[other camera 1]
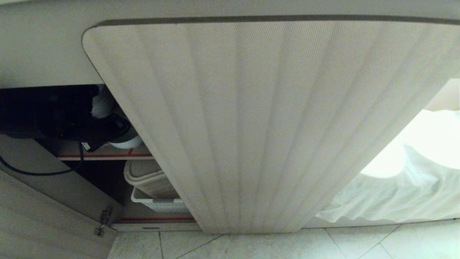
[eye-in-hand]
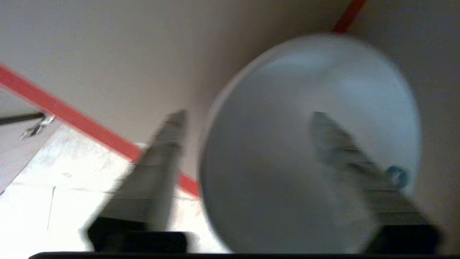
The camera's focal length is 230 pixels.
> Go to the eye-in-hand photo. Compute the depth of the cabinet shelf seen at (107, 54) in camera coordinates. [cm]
12.8 cm.
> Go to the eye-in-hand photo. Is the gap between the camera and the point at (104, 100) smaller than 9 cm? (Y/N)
N.
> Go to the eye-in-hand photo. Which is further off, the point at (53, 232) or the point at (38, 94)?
The point at (53, 232).
